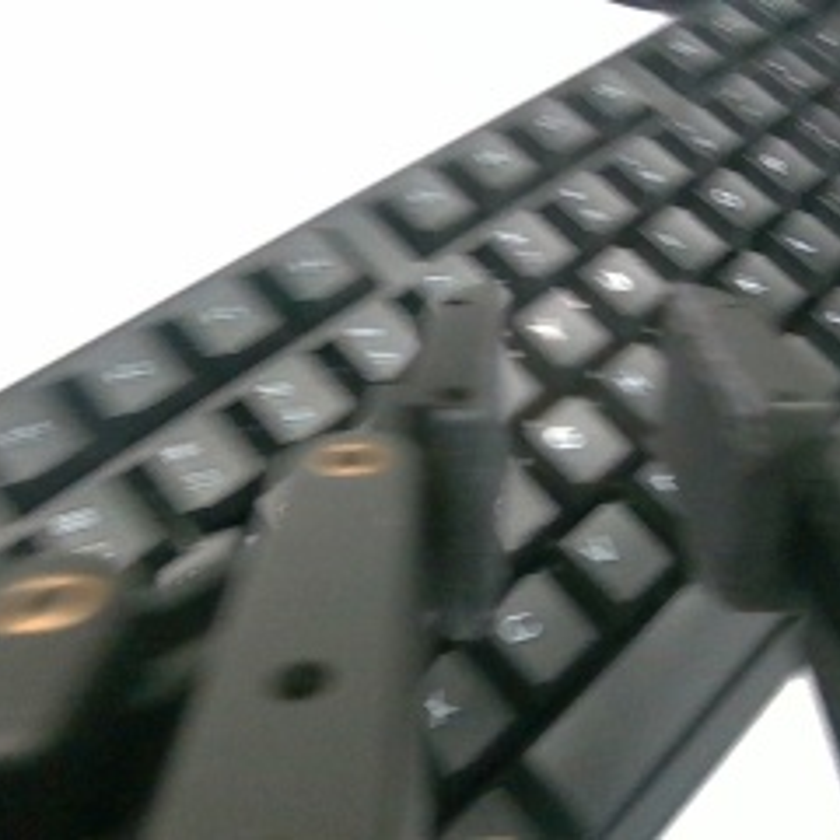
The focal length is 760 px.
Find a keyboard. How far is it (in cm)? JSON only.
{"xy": [792, 159], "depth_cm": 17.9}
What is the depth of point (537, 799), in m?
0.11
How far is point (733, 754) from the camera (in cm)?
13.5
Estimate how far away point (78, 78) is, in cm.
18.8
